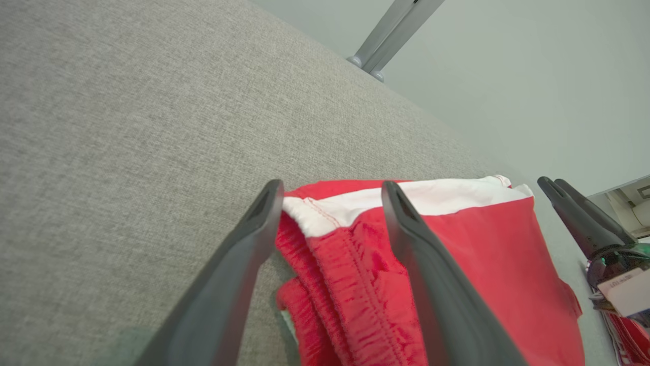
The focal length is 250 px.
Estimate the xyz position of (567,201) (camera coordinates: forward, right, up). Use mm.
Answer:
(213, 220, -26)

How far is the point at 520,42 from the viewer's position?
504mm

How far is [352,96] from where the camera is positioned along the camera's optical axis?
234 mm

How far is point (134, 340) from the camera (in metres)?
0.085

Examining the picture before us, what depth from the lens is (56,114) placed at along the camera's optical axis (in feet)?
0.339

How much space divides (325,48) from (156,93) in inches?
7.26

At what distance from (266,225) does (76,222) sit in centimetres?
7.7

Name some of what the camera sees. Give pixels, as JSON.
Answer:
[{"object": "garment", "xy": [482, 264]}]

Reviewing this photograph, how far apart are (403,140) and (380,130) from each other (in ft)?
0.099

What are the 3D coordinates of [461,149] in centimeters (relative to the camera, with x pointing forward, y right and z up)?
(31.3, 17.5, 3.0)

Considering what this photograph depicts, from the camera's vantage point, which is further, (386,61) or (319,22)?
(386,61)

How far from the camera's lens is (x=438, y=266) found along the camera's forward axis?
0.067 meters

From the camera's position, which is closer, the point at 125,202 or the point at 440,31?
the point at 125,202

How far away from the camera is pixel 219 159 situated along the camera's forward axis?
0.433 ft

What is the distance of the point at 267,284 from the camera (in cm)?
11.6

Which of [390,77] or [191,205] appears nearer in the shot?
[191,205]

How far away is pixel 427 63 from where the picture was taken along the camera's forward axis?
566 millimetres

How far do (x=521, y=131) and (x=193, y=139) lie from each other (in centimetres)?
84.8
